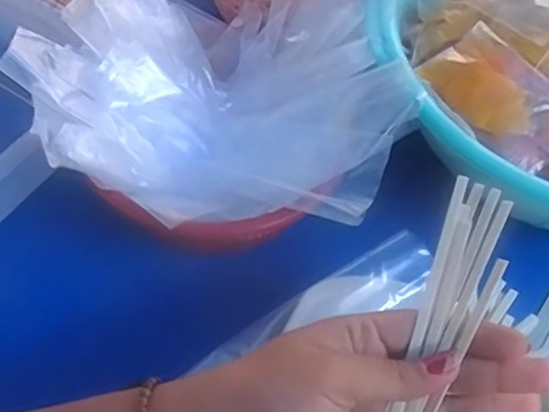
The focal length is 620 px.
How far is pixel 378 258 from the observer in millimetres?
365

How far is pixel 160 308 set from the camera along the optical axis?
17.21 inches

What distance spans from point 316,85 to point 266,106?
0.125ft

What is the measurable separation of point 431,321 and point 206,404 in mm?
111

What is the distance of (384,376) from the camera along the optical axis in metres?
0.27

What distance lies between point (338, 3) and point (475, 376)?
0.24m

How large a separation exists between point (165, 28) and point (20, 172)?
0.439ft

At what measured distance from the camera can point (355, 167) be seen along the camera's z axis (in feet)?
1.21

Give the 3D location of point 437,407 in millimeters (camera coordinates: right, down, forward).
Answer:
(74, 93, 281)

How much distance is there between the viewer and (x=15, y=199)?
406 mm

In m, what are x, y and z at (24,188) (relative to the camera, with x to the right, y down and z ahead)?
(-0.167, -0.011, 0.407)

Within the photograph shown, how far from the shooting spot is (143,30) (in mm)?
396

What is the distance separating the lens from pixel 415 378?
26.8 centimetres

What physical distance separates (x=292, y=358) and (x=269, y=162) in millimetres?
156

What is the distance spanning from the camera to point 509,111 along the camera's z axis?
38.3 centimetres

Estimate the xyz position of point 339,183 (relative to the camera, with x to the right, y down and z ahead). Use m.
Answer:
(0.038, -0.013, 0.367)

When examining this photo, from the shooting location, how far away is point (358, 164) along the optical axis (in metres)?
0.37

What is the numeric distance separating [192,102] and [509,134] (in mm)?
204
